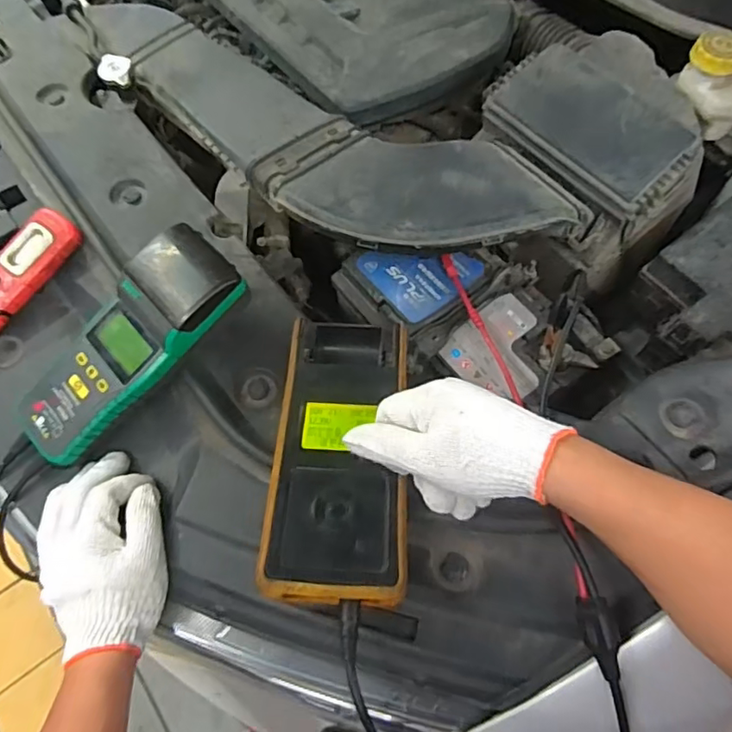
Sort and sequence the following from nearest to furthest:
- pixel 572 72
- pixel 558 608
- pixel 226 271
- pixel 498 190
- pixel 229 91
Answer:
1. pixel 558 608
2. pixel 226 271
3. pixel 498 190
4. pixel 572 72
5. pixel 229 91

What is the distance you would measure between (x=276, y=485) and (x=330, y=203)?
11.79 inches

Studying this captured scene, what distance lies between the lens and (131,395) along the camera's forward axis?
49.5 centimetres

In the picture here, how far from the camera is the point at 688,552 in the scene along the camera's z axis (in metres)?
0.334

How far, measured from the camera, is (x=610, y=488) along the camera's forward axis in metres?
0.349

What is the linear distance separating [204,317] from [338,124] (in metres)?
0.309

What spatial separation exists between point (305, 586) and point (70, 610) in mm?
202

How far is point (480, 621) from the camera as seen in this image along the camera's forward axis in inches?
16.76

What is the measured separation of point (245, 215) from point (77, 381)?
265 millimetres

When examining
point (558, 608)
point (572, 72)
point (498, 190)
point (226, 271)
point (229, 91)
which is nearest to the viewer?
point (558, 608)

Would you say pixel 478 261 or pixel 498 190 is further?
pixel 478 261

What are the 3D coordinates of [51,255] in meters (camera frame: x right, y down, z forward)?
(-0.325, -0.114, 0.579)

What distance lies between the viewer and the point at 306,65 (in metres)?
0.777

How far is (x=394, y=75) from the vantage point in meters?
0.735

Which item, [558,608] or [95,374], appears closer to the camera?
[558,608]

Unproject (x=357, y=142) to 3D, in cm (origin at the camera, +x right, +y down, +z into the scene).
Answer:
(-1.1, -24.9, 63.4)

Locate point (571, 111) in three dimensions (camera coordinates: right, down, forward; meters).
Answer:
(0.221, -0.277, 0.625)

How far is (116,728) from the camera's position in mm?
385

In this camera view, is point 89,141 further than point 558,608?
Yes

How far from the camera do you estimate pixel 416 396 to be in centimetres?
40.4

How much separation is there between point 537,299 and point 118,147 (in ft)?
1.707

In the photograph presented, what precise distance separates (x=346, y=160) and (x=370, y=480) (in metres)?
0.359

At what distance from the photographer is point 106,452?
0.516 meters
